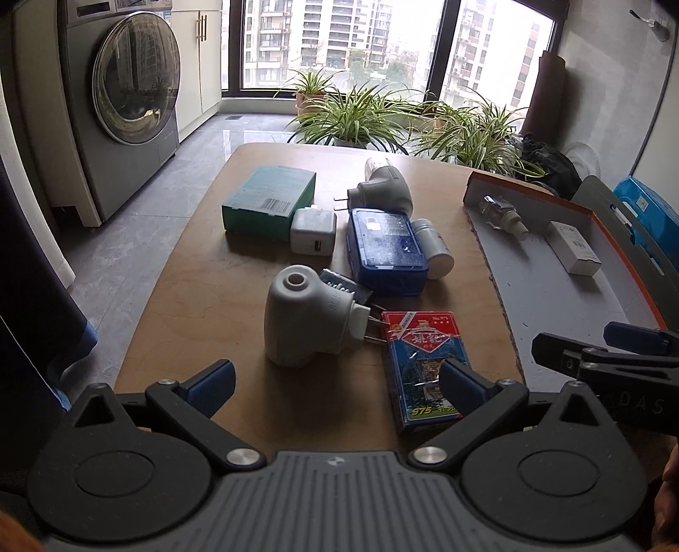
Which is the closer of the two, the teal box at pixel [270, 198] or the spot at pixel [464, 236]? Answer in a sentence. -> Of the teal box at pixel [270, 198] and the spot at pixel [464, 236], nearest the camera position is the teal box at pixel [270, 198].
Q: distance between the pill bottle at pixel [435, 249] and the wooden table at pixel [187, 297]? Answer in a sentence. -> The segment joining the pill bottle at pixel [435, 249] and the wooden table at pixel [187, 297] has a length of 8.3 in.
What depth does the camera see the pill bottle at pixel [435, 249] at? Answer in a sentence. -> Measured from the camera, the pill bottle at pixel [435, 249] is 10.3 in away.
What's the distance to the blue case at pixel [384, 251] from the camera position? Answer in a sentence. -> Seen from the camera, the blue case at pixel [384, 251] lies at a depth of 9.9 in.
